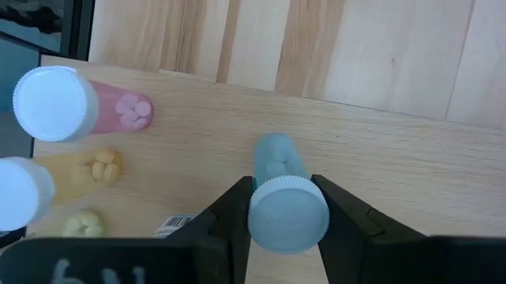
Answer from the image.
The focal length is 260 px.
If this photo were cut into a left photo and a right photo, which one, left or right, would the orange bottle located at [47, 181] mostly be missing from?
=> right
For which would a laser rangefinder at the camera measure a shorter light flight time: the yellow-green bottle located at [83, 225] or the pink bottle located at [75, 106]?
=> the pink bottle
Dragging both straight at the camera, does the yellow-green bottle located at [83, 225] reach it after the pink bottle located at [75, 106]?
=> yes
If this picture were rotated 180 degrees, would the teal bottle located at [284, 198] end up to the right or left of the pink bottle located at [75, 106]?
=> left
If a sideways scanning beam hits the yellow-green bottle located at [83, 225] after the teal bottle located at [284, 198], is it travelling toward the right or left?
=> left
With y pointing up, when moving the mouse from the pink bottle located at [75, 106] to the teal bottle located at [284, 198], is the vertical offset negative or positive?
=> negative
